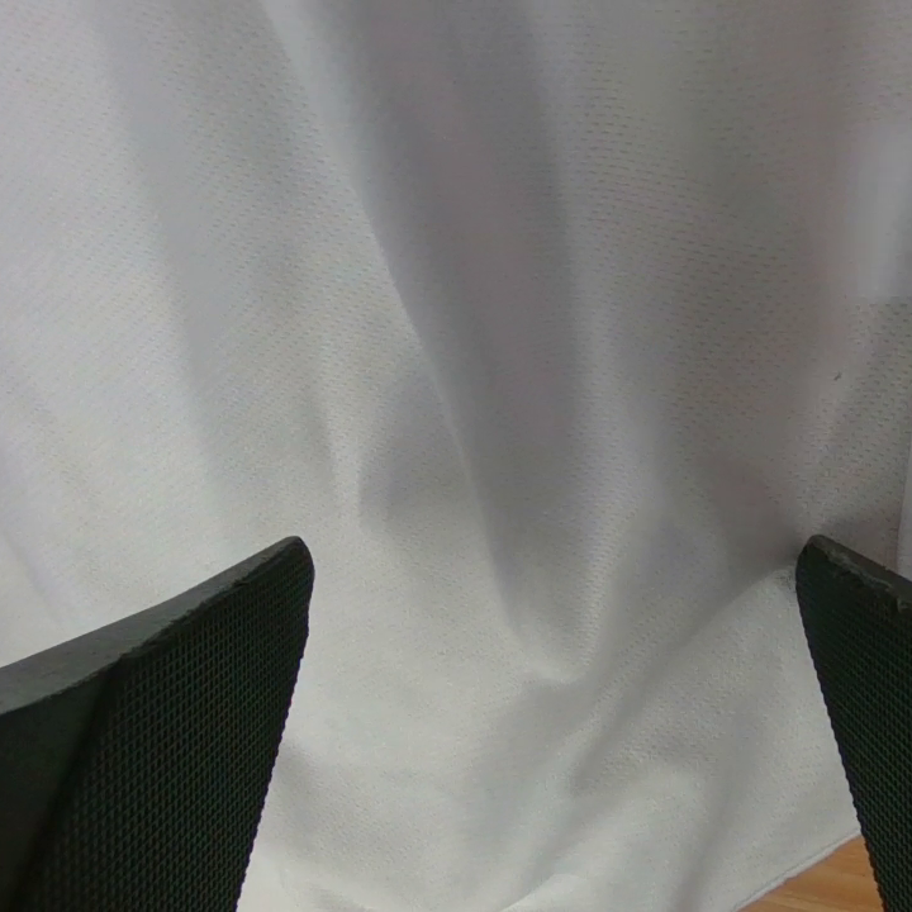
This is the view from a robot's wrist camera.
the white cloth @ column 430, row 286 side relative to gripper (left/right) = left
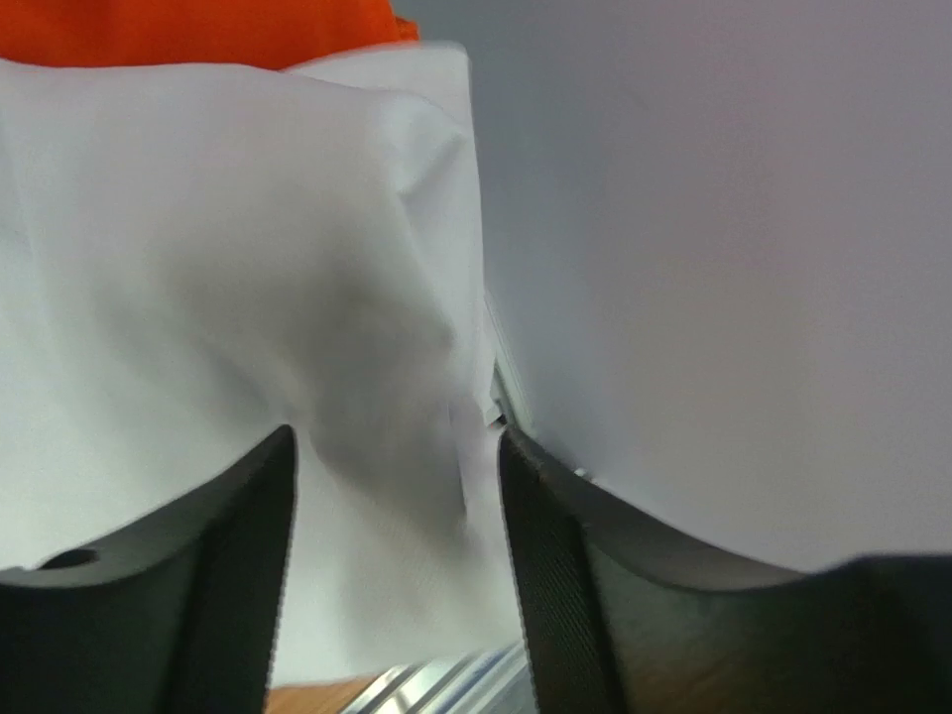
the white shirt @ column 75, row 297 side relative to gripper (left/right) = left
